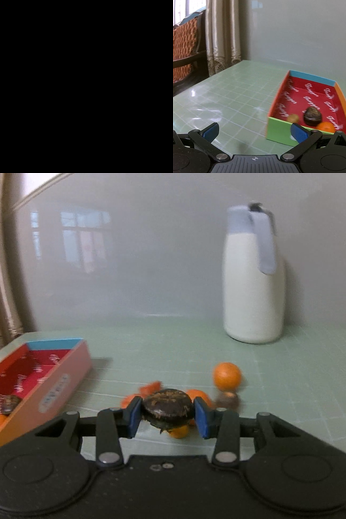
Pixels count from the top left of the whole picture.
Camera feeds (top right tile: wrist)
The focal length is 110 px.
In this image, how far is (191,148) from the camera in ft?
0.185

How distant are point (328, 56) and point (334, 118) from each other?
36.0 centimetres

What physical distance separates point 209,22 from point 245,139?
637mm

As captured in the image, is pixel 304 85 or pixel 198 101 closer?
pixel 198 101

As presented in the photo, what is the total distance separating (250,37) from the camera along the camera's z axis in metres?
0.643

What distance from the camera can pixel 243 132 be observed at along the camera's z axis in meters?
0.202

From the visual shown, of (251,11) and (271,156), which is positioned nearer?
(271,156)

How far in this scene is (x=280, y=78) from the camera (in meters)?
0.432

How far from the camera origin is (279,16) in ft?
1.672

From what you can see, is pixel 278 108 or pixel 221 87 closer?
pixel 278 108

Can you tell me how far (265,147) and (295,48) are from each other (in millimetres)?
507

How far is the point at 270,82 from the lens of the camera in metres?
0.397

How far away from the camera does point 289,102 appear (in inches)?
11.42

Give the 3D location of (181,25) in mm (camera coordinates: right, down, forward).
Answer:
(-734, -617, 772)

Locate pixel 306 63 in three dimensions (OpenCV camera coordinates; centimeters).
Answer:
(24.0, -12.4, 54.4)

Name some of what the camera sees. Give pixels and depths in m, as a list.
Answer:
- tan fruit [293,118]: 0.205 m
- dark chestnut [312,116]: 0.210 m
- mandarin [326,127]: 0.165 m

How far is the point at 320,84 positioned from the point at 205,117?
346 millimetres

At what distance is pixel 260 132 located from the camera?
20.5 cm
